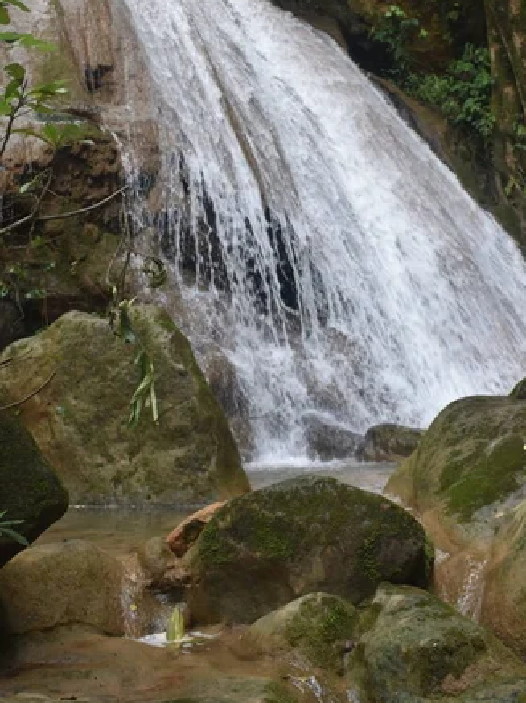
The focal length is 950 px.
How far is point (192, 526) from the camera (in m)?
3.76
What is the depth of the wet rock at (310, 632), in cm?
302.3
